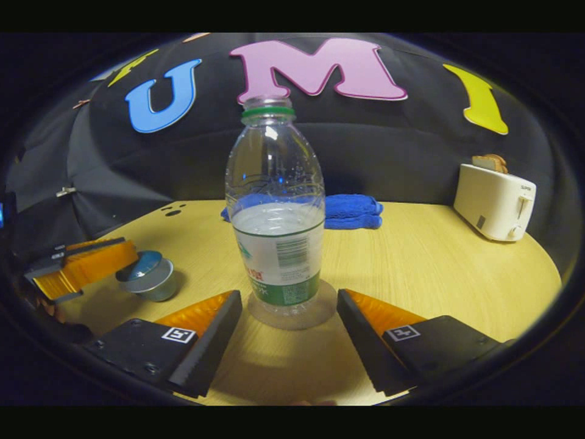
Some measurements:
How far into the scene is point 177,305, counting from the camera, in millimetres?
192 millimeters
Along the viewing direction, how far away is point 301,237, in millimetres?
128 millimeters
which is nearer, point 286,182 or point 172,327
Point 172,327
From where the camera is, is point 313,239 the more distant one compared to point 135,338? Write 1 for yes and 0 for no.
1
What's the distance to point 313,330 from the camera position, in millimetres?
156 millimeters
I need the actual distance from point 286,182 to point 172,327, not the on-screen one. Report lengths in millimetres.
110 millimeters
